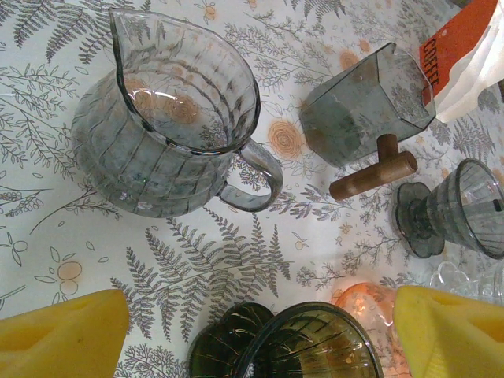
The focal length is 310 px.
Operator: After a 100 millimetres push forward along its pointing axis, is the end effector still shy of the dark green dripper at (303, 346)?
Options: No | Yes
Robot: No
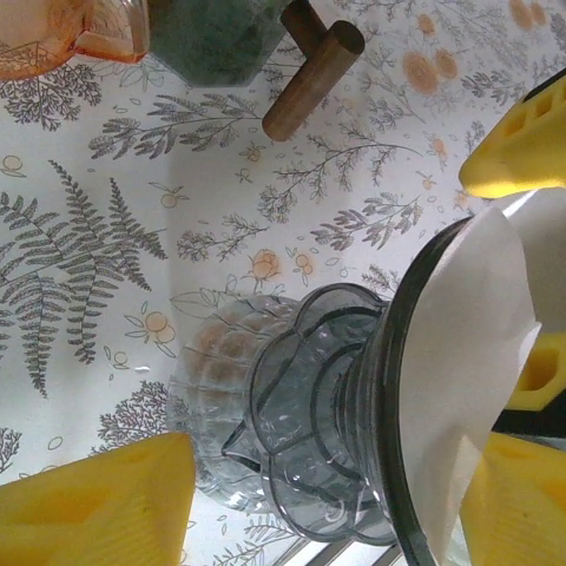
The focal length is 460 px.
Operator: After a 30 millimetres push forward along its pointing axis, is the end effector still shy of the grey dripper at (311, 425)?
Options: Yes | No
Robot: Yes
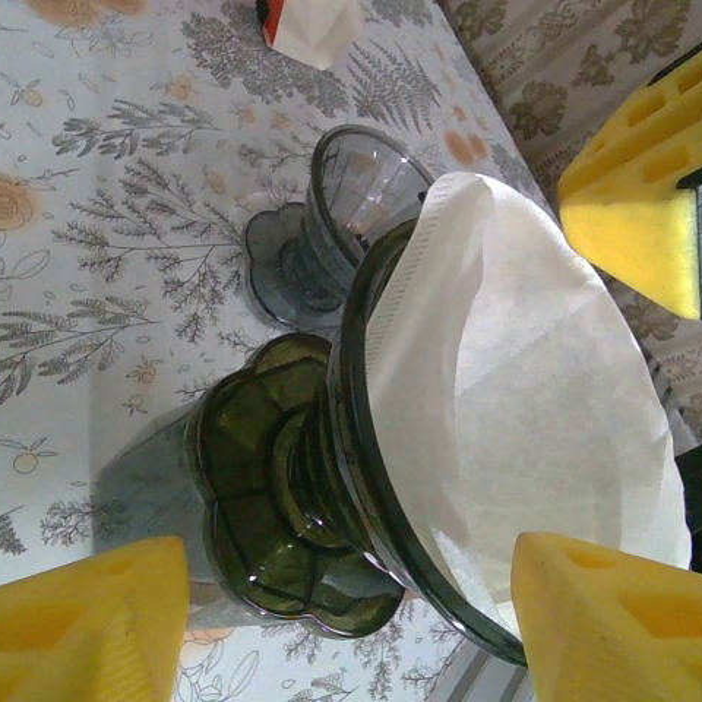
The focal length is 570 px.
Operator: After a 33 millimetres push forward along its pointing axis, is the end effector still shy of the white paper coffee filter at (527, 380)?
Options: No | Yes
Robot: Yes
